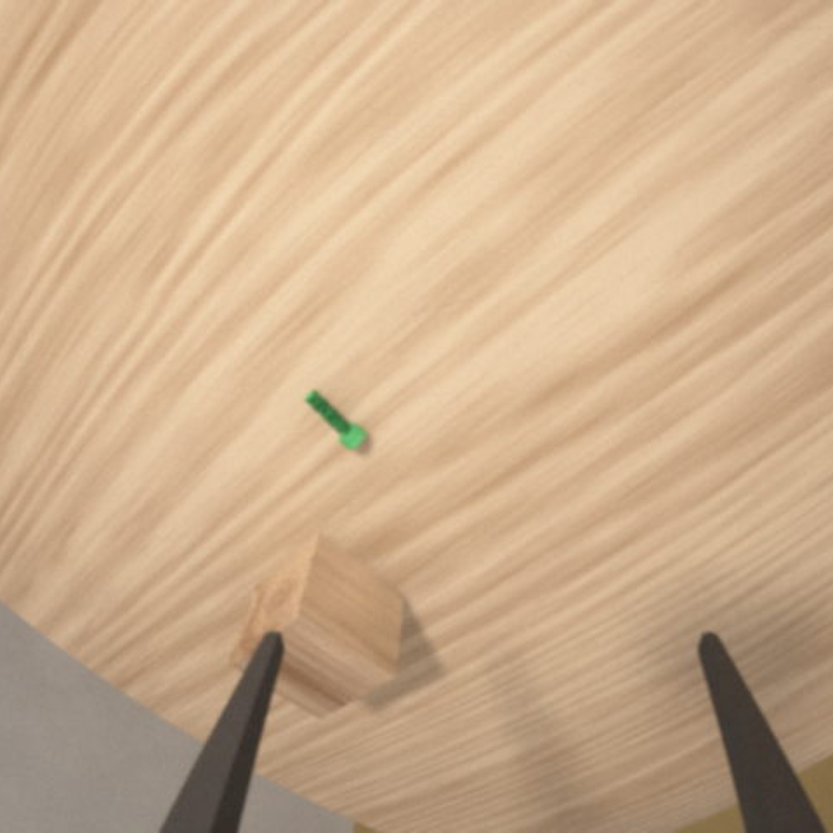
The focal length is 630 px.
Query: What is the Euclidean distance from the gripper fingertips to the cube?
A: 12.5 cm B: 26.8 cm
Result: A
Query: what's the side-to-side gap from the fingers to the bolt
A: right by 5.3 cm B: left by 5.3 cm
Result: B
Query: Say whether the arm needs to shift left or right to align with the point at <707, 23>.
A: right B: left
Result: A
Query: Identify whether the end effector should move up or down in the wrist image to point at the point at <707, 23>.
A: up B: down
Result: A
